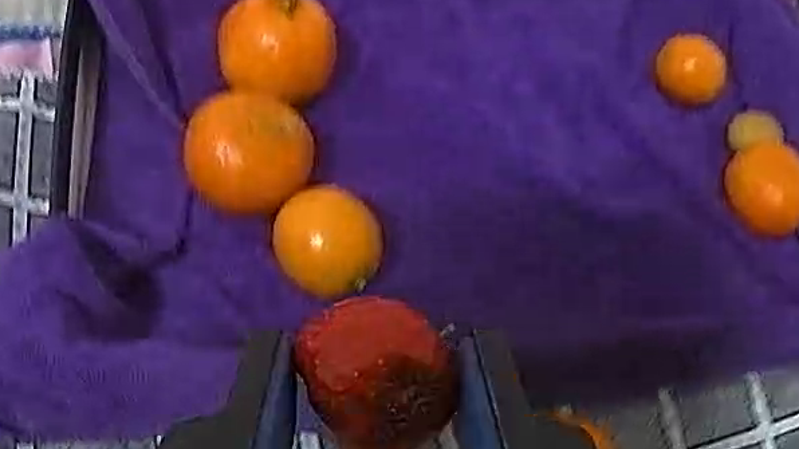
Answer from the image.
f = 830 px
Assess: is the dark red fruit at pixel 376,371 too wide for a finger spread of 1 cm? yes
The dark red fruit at pixel 376,371 is the target. Does the purple towel at pixel 547,203 need to go farther from the camera or closer to it to reach it? Answer with one word. closer
For the dark red fruit at pixel 376,371 to end up at the purple towel at pixel 547,203, does it shift right or left? right
